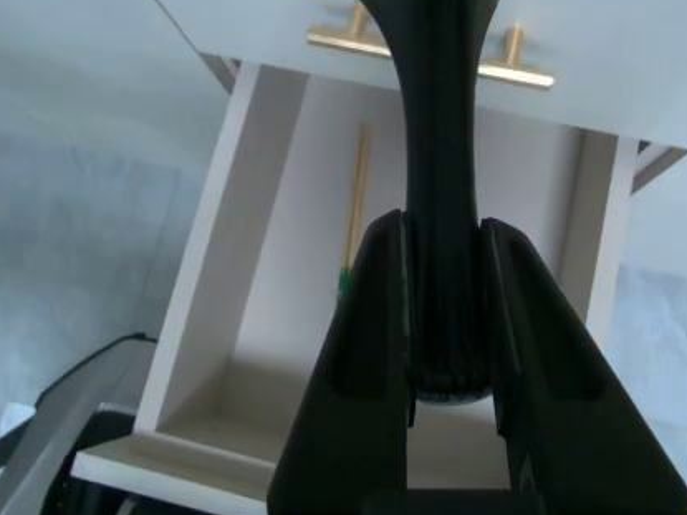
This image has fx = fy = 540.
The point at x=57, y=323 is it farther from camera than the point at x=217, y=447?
yes

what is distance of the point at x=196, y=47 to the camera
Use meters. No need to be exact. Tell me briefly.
Roughly 0.45 metres.

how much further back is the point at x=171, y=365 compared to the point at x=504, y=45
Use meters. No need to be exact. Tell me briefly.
Something like 0.13 metres.

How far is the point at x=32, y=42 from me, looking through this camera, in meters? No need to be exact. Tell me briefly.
About 0.55 metres.

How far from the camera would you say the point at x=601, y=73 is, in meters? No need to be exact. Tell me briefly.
The depth is 0.34 metres.

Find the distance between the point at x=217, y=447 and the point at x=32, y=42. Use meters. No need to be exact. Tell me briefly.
That's roughly 0.42 metres.

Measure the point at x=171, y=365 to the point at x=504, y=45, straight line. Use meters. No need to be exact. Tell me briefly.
About 0.35 metres apart.

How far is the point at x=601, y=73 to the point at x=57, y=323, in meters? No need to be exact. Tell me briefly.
Around 1.04 metres, point to point.

